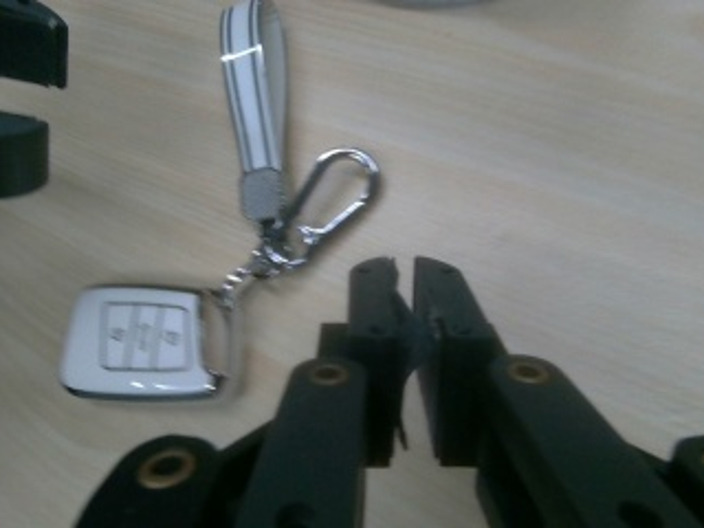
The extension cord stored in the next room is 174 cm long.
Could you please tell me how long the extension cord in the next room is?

The extension cord is 174 cm long.

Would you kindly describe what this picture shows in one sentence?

A white key fob with a striped strap and a silver carabiner lies on a light wood-grain surface, with black gripper fingers in the foreground.

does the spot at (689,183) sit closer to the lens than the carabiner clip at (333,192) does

Yes

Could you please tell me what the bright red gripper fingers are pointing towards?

The gripper fingers are black, not red.

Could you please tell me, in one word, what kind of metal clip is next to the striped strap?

Carabiner

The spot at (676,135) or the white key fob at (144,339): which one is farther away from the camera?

The white key fob at (144,339)

